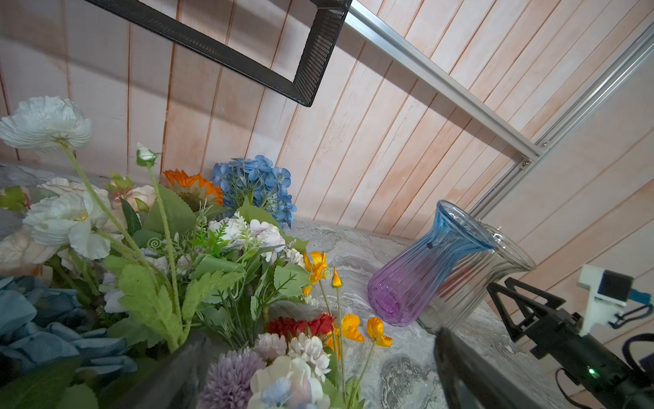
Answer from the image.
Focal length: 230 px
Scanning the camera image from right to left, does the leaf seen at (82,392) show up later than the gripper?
Yes.
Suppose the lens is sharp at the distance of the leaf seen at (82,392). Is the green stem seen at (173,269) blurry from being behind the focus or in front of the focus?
Behind the focus.
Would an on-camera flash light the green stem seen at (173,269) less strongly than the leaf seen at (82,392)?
Yes.
